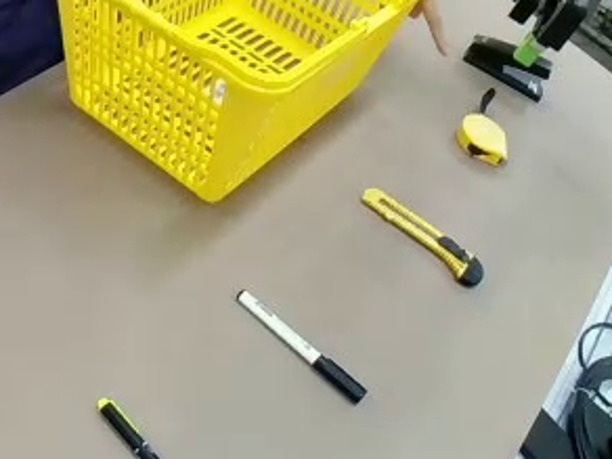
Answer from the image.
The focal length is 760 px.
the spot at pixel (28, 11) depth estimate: 0.750 meters
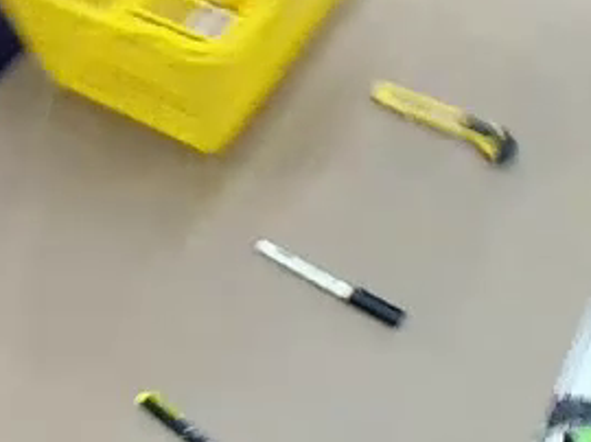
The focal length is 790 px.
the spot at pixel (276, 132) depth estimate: 0.723 meters
